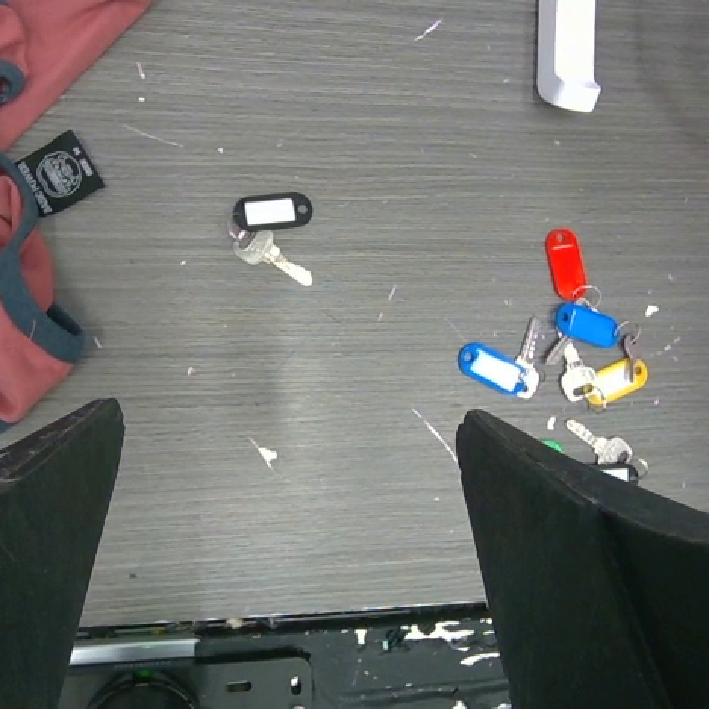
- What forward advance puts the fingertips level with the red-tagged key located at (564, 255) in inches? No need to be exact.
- 8 inches
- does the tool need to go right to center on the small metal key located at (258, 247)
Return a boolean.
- false
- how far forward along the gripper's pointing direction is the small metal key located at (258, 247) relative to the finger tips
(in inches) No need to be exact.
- 8 inches
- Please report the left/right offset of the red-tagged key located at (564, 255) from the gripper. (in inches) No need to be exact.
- right 7 inches
